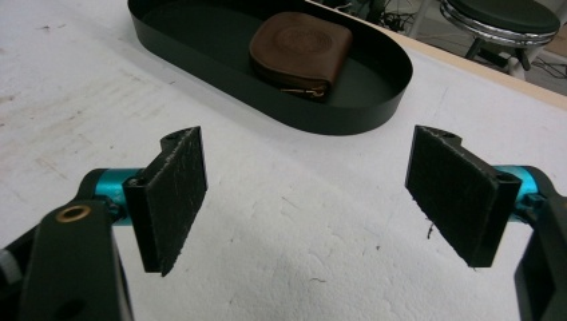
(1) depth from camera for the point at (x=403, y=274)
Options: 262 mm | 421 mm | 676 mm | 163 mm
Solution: 163 mm
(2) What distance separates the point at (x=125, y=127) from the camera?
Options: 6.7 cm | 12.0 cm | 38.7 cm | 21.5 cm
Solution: 21.5 cm
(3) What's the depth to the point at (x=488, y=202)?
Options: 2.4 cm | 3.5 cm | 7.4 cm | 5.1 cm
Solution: 7.4 cm
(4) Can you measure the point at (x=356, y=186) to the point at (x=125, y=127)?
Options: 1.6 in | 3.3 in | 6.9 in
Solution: 6.9 in
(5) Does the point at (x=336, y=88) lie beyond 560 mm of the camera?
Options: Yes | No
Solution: No
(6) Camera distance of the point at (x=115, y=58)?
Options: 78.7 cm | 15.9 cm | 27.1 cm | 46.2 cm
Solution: 27.1 cm
